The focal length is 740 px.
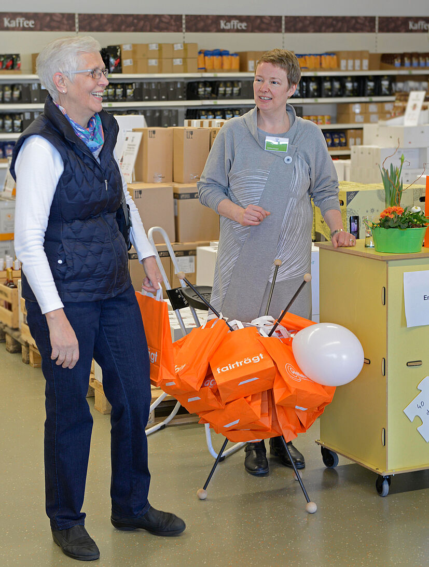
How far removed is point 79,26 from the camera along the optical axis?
8.12 meters

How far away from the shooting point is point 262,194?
9.30 ft

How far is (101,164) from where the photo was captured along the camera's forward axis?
224 centimetres

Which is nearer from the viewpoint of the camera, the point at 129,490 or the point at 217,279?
the point at 129,490

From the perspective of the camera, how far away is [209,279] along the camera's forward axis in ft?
13.9

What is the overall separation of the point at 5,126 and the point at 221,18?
9.94 feet

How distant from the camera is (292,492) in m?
2.84

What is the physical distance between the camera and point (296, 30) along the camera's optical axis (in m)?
9.20

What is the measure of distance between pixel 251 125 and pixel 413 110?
4.85 metres

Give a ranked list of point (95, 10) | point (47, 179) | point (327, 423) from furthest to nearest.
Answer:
1. point (95, 10)
2. point (327, 423)
3. point (47, 179)

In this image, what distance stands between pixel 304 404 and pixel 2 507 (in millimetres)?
1203

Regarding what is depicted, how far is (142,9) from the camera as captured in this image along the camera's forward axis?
27.6 ft

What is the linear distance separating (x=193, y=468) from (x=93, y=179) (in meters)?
1.46

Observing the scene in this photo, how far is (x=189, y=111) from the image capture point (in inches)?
324

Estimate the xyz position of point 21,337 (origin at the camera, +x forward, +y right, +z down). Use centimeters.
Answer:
(483, -127, 35)

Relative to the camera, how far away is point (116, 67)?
774 centimetres

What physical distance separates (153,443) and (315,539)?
1.13m

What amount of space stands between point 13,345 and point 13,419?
142cm

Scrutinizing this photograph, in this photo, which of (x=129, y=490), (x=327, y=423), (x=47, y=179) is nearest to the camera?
(x=47, y=179)

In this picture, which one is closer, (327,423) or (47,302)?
(47,302)

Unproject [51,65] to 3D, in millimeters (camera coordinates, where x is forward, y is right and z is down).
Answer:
(2145, -473, -633)

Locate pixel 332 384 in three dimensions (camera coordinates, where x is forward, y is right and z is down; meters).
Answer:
(2.52, 0.40, 0.34)

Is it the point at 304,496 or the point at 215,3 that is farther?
the point at 215,3
